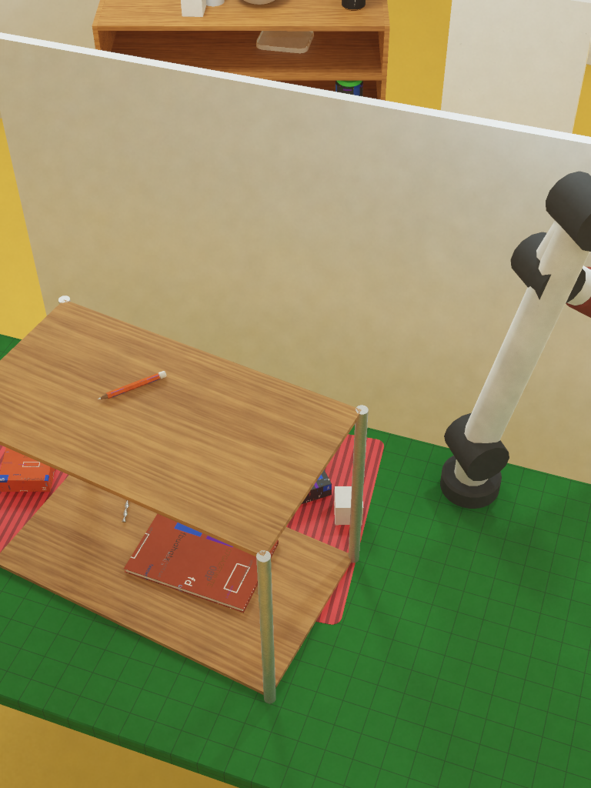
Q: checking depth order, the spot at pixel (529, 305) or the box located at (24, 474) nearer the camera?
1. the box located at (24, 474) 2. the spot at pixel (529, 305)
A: 2
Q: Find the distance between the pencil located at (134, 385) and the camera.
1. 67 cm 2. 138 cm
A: 2
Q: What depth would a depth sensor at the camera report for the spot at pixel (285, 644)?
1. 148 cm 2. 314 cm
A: 1
